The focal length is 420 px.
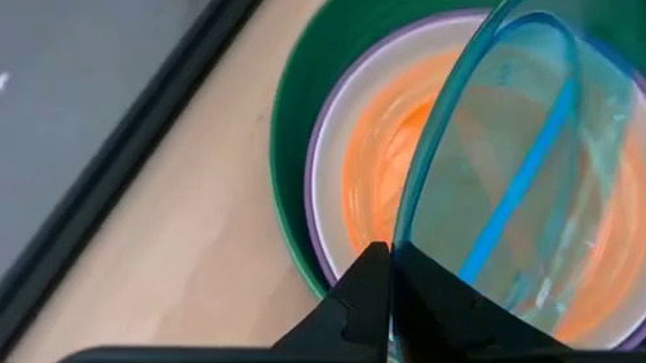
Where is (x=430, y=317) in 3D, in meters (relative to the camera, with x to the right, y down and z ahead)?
(0.018, 0.023, 0.068)

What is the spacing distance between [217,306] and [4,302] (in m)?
0.12

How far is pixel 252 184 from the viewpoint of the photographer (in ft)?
0.89

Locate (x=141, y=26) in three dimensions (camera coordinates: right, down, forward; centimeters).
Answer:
(-12.2, -10.5, 29.4)

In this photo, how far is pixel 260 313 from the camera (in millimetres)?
252

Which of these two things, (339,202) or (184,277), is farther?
(184,277)

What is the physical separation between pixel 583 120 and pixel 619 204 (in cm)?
4.8

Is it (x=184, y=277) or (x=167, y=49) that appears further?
(x=167, y=49)

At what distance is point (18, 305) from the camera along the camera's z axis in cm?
24.3

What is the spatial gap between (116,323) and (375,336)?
0.24m

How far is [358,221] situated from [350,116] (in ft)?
0.18

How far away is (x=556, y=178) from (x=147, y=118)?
23.8 cm

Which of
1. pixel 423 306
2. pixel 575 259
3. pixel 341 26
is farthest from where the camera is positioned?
pixel 341 26

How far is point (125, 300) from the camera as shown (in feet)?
0.84

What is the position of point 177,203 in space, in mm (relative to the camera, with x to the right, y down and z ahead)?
(-91, 14, 269)

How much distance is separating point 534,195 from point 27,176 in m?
0.29

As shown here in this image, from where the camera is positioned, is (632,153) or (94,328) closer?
(632,153)

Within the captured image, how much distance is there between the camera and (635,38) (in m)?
0.23

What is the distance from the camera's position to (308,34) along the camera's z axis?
236 millimetres

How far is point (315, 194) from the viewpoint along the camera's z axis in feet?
0.71

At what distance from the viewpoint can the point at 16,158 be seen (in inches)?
10.78

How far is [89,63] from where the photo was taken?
0.29m

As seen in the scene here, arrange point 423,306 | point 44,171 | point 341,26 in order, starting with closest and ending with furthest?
1. point 423,306
2. point 341,26
3. point 44,171
